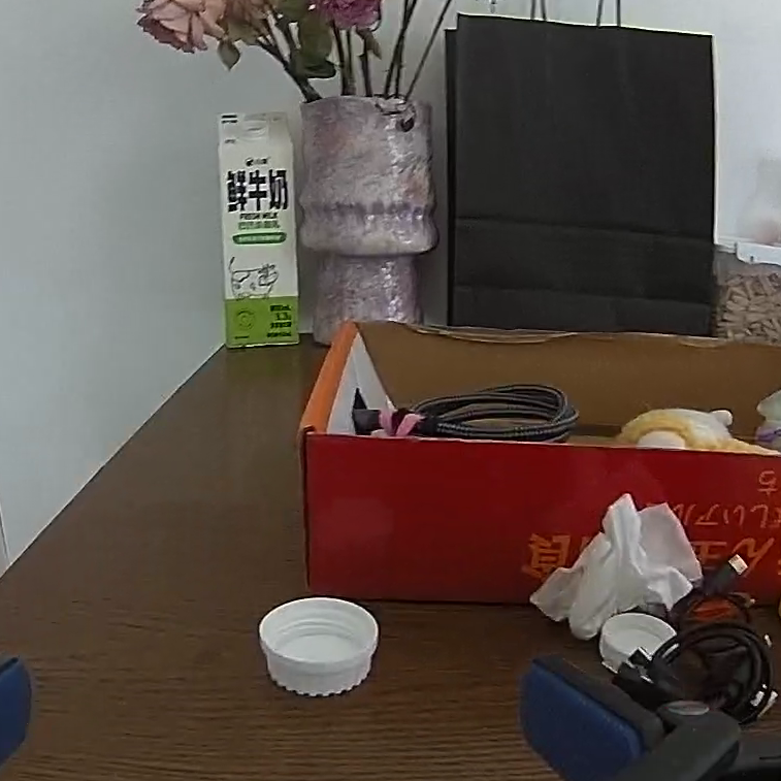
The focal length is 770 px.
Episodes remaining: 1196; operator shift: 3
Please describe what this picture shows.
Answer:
The picture shows a dark wooden tabletop with an open box holding assorted items, along with white caps, a crumpled tissue, black cables, a milk carton, a vase of flowers and a black paper bag, while parts of a gripper appear at the lower edges.
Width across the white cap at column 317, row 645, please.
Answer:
approx. 40 millimeters
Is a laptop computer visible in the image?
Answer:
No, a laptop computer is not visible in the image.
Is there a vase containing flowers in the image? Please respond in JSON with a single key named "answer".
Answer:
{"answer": "yes"}
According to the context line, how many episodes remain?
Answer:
There are 1196 episodes remaining.
